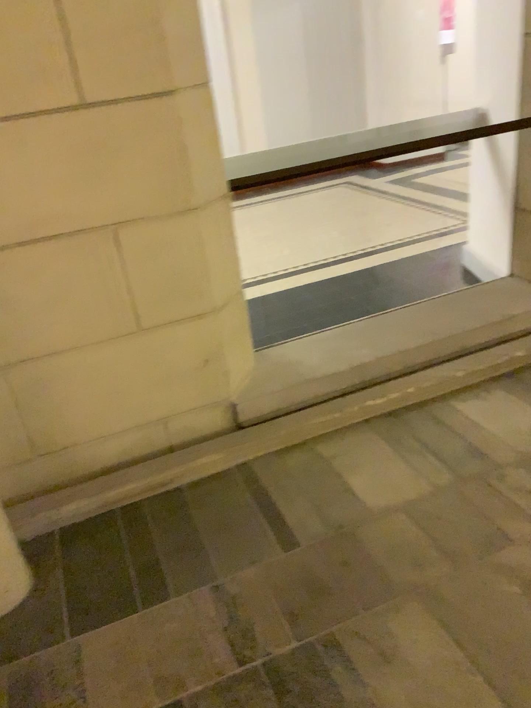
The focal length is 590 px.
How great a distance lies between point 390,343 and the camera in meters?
2.71

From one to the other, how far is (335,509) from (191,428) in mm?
740

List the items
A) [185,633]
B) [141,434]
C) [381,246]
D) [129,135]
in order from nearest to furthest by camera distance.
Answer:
[185,633] → [129,135] → [141,434] → [381,246]

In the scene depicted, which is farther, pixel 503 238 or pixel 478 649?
pixel 503 238

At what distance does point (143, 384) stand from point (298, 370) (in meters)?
0.68

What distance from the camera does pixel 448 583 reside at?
164 cm

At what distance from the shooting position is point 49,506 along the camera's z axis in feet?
6.29

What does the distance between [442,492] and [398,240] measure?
9.31 ft

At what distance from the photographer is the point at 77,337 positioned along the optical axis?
213 cm

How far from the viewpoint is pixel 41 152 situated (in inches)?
73.0

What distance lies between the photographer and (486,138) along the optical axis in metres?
3.15

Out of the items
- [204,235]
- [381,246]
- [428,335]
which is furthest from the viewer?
[381,246]

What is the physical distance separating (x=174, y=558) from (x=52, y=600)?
0.37 m

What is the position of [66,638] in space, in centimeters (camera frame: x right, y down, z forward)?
(-55, 81, 163)

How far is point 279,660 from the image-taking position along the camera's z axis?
58.9 inches

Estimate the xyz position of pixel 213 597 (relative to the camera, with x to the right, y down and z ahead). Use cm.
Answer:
(-15, 73, 170)

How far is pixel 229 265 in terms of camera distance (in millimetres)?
2248

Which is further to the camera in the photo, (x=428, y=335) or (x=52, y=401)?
(x=428, y=335)

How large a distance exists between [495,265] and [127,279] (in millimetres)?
2242

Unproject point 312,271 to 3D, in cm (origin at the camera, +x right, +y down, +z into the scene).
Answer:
(33, -52, 405)

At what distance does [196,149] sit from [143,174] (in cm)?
20

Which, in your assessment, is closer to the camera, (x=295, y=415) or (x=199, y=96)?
(x=199, y=96)

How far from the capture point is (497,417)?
7.57 ft
